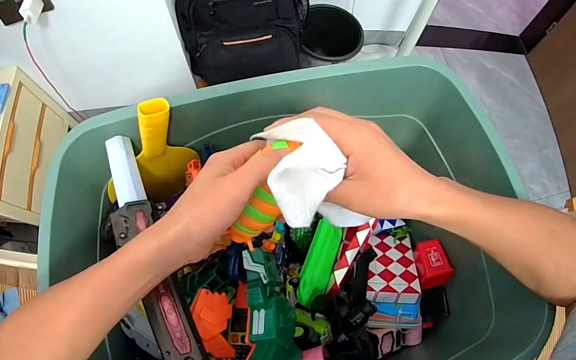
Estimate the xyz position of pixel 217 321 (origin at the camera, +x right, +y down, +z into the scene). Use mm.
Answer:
(-71, 149, 320)

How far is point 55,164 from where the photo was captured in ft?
1.013

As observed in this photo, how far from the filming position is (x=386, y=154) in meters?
0.253

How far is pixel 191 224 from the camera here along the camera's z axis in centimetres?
22.3

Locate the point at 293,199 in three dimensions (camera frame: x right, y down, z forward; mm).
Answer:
(4, 13, 228)

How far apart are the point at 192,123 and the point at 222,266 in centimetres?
17.5

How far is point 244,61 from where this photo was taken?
0.839 meters

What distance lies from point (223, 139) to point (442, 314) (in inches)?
16.05

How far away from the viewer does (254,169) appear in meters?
0.236

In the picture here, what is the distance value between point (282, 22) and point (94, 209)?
639 mm

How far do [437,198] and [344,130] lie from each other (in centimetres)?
9.5

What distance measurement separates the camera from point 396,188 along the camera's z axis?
0.820 ft

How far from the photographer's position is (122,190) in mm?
324

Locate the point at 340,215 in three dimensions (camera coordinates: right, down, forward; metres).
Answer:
(0.046, 0.032, 0.287)

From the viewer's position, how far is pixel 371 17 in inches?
39.49

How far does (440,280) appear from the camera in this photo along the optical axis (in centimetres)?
42.8

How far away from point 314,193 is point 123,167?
0.223 m

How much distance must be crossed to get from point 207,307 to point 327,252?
19.6cm
